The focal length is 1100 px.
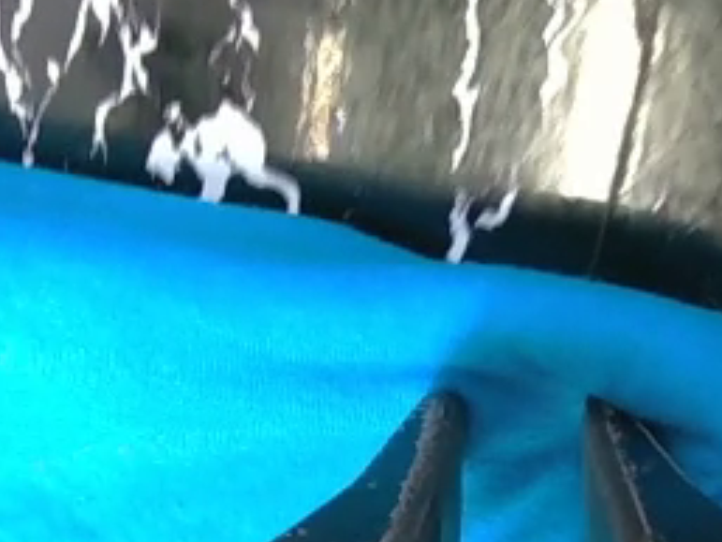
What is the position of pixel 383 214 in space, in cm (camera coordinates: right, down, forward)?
(0.4, -0.8, 16.3)

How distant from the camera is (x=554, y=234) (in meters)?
0.148

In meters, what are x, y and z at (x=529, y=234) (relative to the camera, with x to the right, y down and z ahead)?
(0.023, -0.005, 0.150)

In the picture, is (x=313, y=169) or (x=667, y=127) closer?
(x=667, y=127)

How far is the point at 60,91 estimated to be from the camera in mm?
193

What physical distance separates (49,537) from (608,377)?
0.373 ft

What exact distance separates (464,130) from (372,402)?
0.040 meters

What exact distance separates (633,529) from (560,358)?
0.039 m

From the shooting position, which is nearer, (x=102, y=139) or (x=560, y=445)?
(x=560, y=445)

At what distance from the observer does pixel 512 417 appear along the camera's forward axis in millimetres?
144

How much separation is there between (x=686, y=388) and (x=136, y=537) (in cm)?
10.3

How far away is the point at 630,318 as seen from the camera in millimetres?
131

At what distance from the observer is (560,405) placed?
0.457 feet

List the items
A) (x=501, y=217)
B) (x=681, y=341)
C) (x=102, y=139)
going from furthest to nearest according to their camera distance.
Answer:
(x=102, y=139) → (x=501, y=217) → (x=681, y=341)

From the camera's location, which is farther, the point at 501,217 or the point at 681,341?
the point at 501,217

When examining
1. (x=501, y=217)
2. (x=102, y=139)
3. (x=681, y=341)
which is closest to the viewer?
(x=681, y=341)

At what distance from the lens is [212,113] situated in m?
0.176

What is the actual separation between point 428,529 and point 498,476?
0.138 ft

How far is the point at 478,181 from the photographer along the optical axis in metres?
0.152

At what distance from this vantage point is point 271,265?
0.158 metres

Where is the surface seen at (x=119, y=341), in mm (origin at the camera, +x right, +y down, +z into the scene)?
(-36, 11, 175)

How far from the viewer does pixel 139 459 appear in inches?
7.25

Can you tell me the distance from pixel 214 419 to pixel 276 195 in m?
0.036
